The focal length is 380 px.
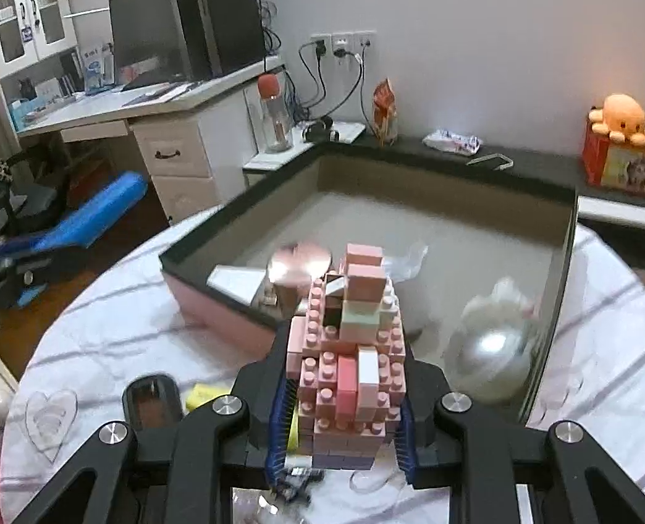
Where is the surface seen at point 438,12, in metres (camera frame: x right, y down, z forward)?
(0.363, -0.784, 0.974)

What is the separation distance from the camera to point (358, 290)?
83 mm

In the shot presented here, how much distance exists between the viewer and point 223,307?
9.85 inches

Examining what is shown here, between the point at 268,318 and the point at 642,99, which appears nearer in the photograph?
the point at 268,318

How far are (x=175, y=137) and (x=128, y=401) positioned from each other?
980mm

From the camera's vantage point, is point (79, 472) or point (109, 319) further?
point (109, 319)

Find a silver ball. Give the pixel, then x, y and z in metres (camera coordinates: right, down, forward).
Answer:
[494,353], at (0.092, 0.050, 0.186)

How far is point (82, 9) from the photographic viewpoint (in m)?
1.513

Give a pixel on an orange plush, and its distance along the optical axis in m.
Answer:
(621, 118), 0.753 m

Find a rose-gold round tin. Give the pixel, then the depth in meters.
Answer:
(299, 263), 0.258 meters

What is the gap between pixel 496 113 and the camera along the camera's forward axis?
1109 millimetres

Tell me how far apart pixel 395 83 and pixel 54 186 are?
1711 mm

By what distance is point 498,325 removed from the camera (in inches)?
7.91

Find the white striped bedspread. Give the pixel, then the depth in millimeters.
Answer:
(111,328), 305 millimeters

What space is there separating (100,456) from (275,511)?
147 millimetres

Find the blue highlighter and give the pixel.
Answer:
(105,204)

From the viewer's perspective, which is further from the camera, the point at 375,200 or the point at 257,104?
the point at 257,104

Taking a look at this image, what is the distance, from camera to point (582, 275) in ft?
0.886

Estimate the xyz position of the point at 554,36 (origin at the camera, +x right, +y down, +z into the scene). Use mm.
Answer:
(709, -681, 856)

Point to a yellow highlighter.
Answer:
(204, 396)

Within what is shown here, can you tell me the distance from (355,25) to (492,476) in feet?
4.452

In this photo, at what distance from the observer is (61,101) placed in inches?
64.50

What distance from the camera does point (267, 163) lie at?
120.2 centimetres
